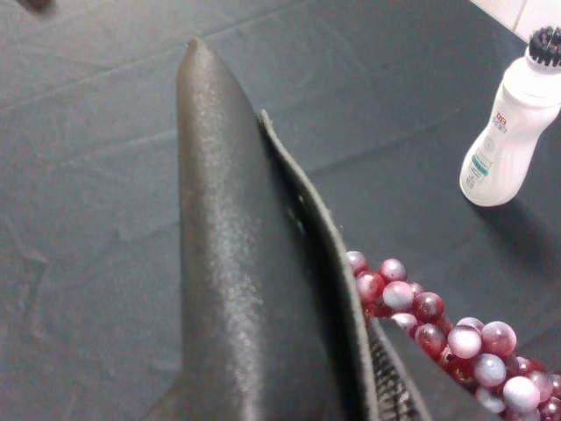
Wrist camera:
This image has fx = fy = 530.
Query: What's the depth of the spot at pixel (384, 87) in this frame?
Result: 50.9 cm
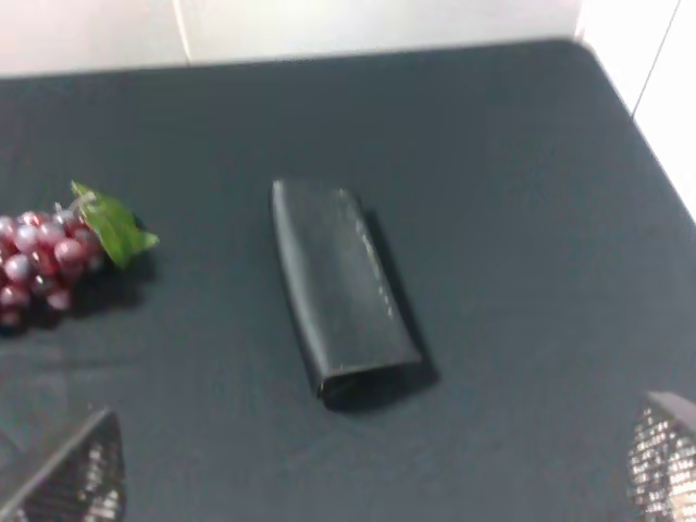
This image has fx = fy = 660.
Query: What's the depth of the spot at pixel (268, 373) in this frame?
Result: 44.3 cm
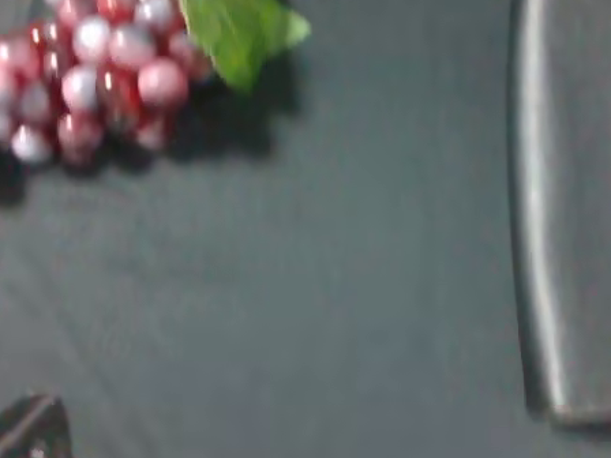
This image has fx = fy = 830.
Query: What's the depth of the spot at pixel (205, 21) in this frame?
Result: 32.8 cm
